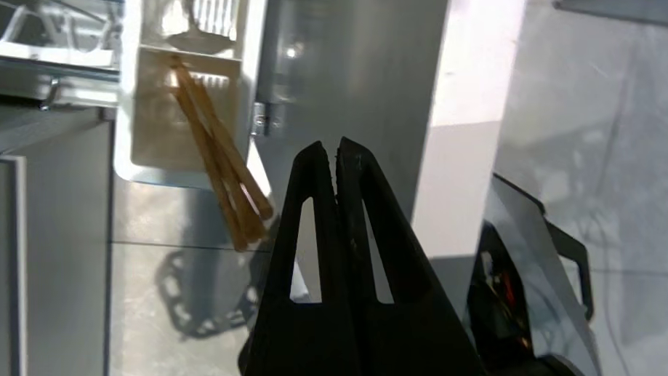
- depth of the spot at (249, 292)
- 973 mm
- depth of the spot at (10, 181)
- 422 mm
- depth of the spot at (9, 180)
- 419 mm
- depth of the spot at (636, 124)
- 1042 mm
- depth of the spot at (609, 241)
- 1138 mm
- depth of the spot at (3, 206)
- 410 mm
